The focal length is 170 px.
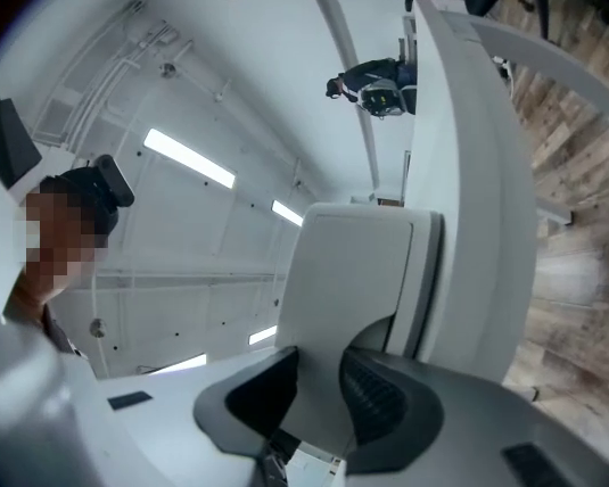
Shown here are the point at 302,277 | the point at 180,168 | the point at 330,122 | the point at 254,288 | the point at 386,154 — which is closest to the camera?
the point at 302,277

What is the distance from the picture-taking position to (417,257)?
0.269ft

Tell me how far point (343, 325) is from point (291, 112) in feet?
10.509

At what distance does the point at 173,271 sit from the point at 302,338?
2.888 m

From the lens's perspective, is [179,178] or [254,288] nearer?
[179,178]

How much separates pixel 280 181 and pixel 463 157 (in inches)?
155.88

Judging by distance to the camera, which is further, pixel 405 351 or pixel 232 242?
pixel 232 242

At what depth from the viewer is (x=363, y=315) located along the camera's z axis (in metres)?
0.087

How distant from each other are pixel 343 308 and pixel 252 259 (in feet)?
12.051

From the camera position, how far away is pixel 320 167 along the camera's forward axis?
155.16 inches

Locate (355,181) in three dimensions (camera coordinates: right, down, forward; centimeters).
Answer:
(127.2, -159.5, 414.4)

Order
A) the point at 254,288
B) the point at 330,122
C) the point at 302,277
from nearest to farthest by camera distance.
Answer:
the point at 302,277
the point at 330,122
the point at 254,288

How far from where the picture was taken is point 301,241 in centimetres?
11.0

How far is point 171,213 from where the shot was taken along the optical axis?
2.103 metres

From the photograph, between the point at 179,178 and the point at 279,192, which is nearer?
the point at 179,178

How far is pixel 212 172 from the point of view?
1946 millimetres

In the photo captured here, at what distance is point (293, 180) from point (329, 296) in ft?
13.669

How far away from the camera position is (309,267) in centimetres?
11.4

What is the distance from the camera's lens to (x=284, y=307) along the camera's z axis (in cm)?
10.7

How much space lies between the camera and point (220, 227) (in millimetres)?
2831

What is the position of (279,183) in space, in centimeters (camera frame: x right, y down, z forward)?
(-56.1, -132.4, 374.2)

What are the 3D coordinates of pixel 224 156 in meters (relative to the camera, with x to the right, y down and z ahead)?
(-1.282, -1.402, 2.536)

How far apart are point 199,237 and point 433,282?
9.896ft
